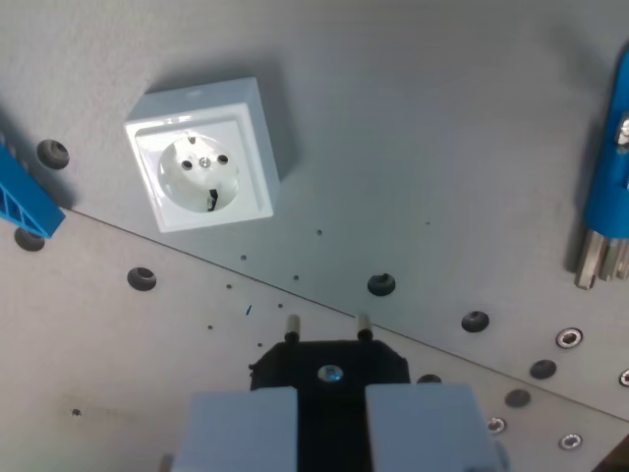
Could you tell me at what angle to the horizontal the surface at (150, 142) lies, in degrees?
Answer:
3
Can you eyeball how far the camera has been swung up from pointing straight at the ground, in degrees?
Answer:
28
